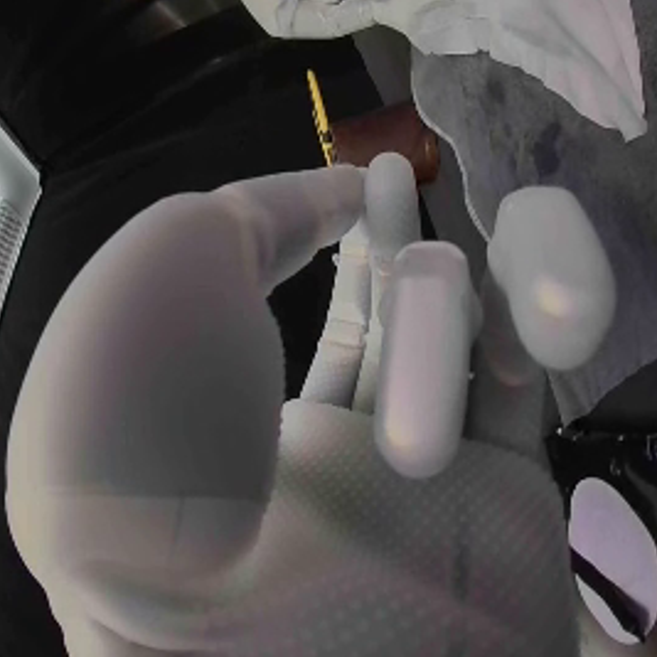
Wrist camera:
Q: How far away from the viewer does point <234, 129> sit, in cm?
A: 93.3 cm
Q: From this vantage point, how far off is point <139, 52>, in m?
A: 0.871 m
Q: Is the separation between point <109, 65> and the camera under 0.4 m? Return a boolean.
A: false
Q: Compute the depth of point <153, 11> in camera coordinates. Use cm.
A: 77.4 cm
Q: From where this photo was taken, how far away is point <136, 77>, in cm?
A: 94.0 cm
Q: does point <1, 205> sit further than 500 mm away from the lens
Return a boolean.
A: true
